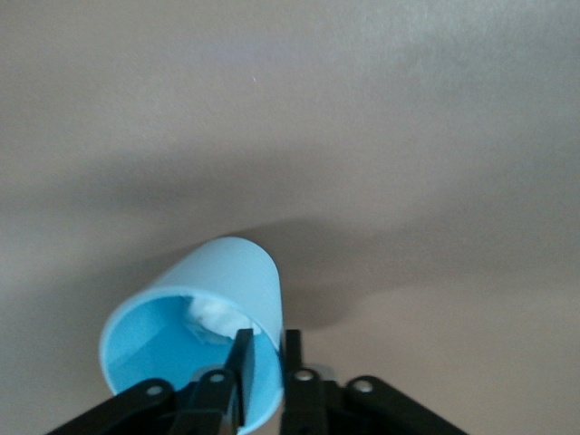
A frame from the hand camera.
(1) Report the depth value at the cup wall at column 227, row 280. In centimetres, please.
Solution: 15.3 cm
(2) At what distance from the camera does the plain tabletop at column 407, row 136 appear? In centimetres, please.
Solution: 18.8 cm
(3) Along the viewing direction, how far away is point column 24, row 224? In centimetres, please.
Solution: 21.8 cm
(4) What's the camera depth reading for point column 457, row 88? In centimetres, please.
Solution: 17.8 cm
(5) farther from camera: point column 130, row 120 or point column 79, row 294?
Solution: point column 79, row 294
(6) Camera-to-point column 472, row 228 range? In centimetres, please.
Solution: 20.2 cm
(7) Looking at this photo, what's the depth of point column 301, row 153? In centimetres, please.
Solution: 19.4 cm
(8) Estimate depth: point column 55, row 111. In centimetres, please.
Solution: 19.4 cm
